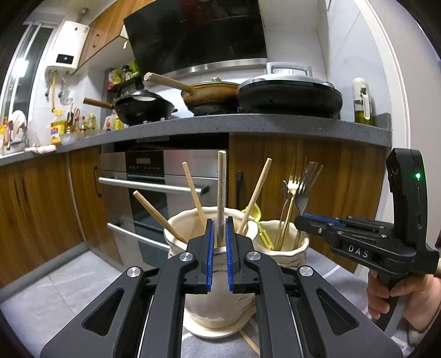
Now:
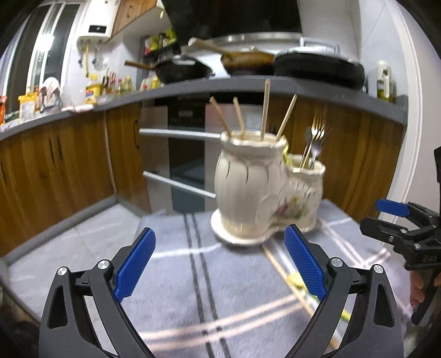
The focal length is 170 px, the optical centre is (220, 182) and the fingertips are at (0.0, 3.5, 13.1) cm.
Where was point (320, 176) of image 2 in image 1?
[304, 252]
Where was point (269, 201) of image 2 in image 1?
[239, 303]
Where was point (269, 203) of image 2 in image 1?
[240, 303]
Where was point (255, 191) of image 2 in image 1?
[221, 300]
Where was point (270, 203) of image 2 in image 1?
[241, 303]
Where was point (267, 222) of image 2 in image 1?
[240, 311]
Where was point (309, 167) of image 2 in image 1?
[291, 236]
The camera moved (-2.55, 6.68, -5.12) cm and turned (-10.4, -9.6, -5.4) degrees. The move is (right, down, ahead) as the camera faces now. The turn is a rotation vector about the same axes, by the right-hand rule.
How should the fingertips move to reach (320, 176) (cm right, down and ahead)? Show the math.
In image 1: (304, 252)
Lens distortion: too large to triangulate
Estimated depth ≈ 21.1 cm
Right of the camera ≈ 14.2 cm
Down from the camera ≈ -0.8 cm
From the fingertips = (right, down, depth) − fingertips = (14.2, -0.8, 21.1) − (0.0, 3.5, 13.1) = (14.2, -4.3, 8.0) cm
Would closing now pinch that exact spot? no
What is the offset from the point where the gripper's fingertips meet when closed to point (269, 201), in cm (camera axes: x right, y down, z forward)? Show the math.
In image 1: (239, 303)
Lens distortion: too large to triangulate
Estimated depth ≈ 19.6 cm
Right of the camera ≈ 5.8 cm
Down from the camera ≈ 2.4 cm
From the fingertips = (right, down, depth) − fingertips = (5.8, 2.4, 19.6) − (0.0, 3.5, 13.1) = (5.8, -1.1, 6.5) cm
Would closing now pinch that exact spot? no
